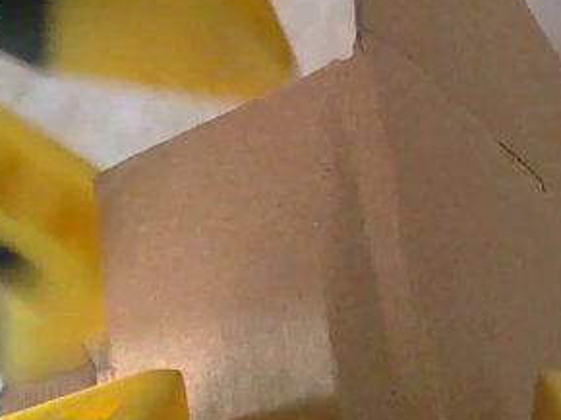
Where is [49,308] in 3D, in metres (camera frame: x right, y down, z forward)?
(-0.033, 0.014, 0.117)

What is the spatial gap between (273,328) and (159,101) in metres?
0.245

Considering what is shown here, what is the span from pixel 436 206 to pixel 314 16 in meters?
0.201

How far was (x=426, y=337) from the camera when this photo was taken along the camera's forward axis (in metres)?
0.084

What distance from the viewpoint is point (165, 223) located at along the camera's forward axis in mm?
109

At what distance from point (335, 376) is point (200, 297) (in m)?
0.023

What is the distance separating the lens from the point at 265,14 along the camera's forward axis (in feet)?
0.547

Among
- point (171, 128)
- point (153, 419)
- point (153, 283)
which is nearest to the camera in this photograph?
point (153, 419)

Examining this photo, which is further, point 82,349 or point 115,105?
point 115,105

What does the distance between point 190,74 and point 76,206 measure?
0.061m

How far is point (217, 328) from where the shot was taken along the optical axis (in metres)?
0.099

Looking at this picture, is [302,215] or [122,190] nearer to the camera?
[302,215]

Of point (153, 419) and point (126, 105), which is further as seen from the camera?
point (126, 105)

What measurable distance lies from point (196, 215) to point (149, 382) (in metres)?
0.024

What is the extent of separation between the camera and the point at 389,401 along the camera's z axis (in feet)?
0.276

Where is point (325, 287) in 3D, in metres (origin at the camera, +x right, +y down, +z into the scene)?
(0.005, 0.009, 0.091)

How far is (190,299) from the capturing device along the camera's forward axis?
4.04 inches

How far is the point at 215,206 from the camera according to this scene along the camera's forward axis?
10.3 cm

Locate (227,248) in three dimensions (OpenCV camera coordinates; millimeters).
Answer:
(-7, 5, 100)

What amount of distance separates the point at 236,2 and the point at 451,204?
80 mm

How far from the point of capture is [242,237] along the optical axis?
0.326 ft

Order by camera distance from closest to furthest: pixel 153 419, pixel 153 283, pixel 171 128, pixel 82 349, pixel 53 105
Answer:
1. pixel 153 419
2. pixel 153 283
3. pixel 82 349
4. pixel 171 128
5. pixel 53 105

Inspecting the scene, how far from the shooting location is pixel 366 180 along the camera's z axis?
3.59 inches
